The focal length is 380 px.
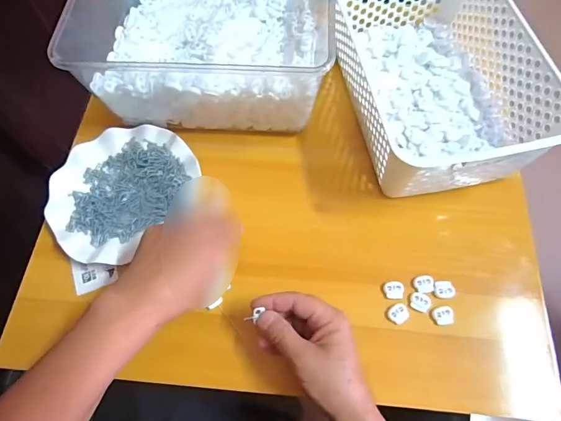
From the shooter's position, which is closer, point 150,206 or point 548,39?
point 150,206

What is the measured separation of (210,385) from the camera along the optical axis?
378mm

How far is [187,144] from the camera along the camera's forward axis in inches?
19.45

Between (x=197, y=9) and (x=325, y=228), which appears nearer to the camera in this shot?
(x=325, y=228)

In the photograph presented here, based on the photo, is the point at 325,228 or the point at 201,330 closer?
the point at 201,330

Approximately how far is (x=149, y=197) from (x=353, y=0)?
1.263 ft

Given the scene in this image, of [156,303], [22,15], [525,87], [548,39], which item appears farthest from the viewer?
[548,39]

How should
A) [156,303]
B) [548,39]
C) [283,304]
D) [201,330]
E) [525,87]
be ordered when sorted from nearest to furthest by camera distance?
1. [156,303]
2. [283,304]
3. [201,330]
4. [525,87]
5. [548,39]

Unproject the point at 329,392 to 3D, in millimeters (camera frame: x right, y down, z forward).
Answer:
(42, 156, 325)

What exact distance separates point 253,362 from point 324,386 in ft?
0.336

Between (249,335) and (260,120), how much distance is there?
0.853 feet

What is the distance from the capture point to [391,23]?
0.574 meters

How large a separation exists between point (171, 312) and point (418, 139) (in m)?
0.343

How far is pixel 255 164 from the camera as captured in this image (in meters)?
0.501

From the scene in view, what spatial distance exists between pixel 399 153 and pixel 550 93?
16.8 centimetres

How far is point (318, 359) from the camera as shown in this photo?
0.336m

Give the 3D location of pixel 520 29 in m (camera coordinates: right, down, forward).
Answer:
(0.282, -0.212, 0.446)

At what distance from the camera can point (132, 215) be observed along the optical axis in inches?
18.39

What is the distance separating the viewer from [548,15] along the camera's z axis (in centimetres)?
167.2

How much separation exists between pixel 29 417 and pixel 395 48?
0.583 meters

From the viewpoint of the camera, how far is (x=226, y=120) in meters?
0.479

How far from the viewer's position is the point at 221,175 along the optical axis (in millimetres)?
484

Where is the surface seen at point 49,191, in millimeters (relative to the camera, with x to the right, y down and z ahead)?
(-284, -23, 468)
